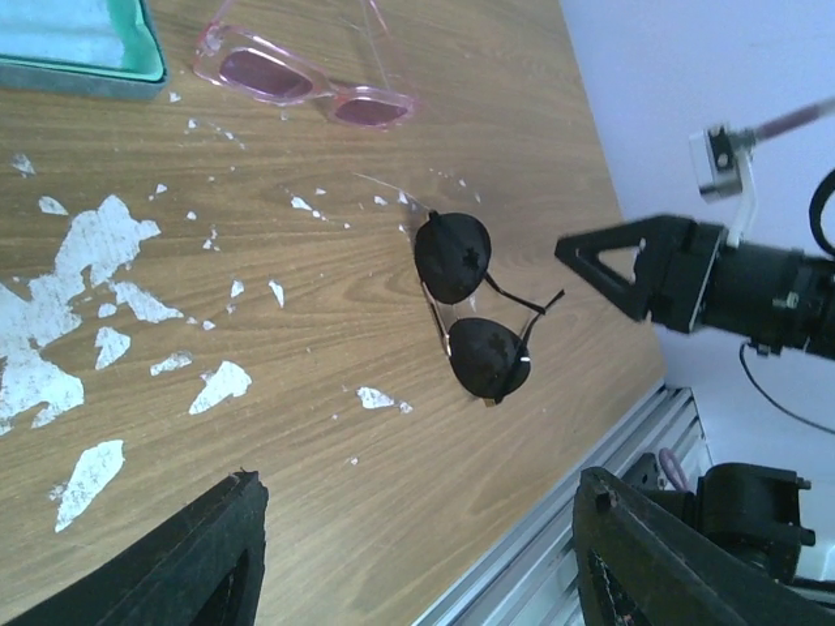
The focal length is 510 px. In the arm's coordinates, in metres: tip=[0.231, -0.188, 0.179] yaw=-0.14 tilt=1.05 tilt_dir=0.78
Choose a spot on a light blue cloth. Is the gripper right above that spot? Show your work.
Light blue cloth: pixel (71, 31)
Going straight down, the gripper lands at: (121, 496)
Error right in the image ~ -0.054 m
Error up in the image ~ 0.194 m
Image right, in the arm's axes = (cos(yaw), sin(yaw)) = (cos(-0.14), sin(-0.14)) = (0.990, -0.140)
Image up, in the arm's axes = (-sin(yaw), cos(yaw)) = (0.140, 0.990)
Move = error right * image right + error up * image up = -0.054 * (0.990, -0.140) + 0.194 * (0.140, 0.990) = (-0.026, 0.200) m
Target = tip + move = (0.231, -0.188) + (-0.026, 0.200) = (0.205, 0.012) m
Distance to move = sqrt((-0.026)**2 + 0.200**2) = 0.202 m
Lined up (within 0.02 m)? 0.202 >= 0.02, so no
